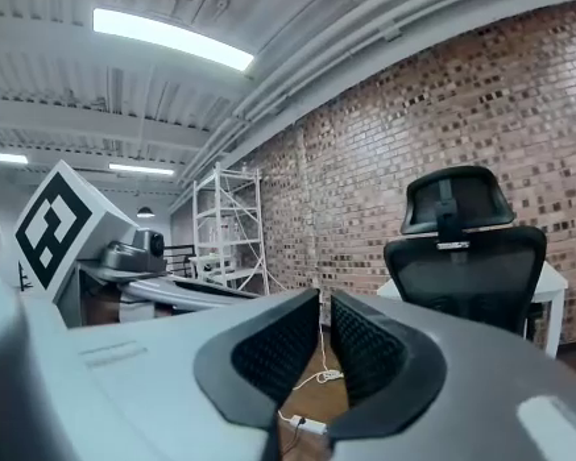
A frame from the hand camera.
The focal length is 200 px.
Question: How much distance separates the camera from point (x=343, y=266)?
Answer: Approx. 1.77 metres

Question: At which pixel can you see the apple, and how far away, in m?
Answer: This image doesn't seem to have an apple in it.

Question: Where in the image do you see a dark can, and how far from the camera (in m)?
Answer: No dark can in view, so I can't say.

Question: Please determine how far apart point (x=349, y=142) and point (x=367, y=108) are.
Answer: Approx. 0.34 metres

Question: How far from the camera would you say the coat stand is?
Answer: I'd need a view that shows the coat stand, and this one doesn't.

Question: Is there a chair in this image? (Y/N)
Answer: Y

